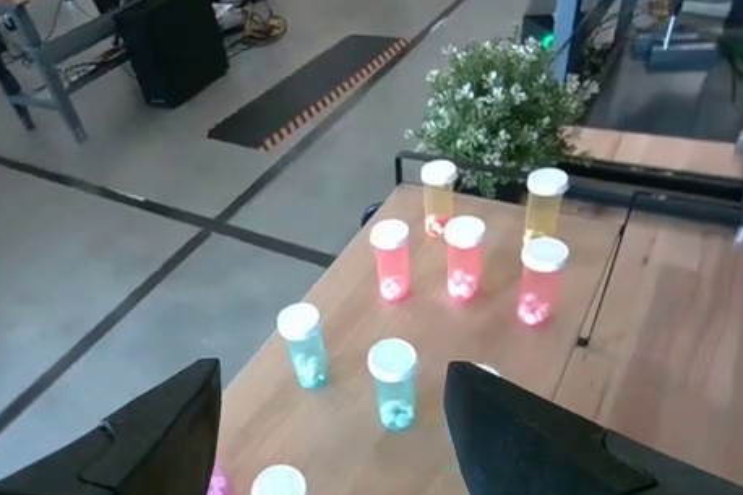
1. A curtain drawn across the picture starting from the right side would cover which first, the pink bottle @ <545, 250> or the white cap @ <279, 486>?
the pink bottle
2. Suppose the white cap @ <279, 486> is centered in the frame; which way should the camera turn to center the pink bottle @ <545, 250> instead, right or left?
right
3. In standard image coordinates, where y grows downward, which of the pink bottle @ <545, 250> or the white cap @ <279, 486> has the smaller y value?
the pink bottle
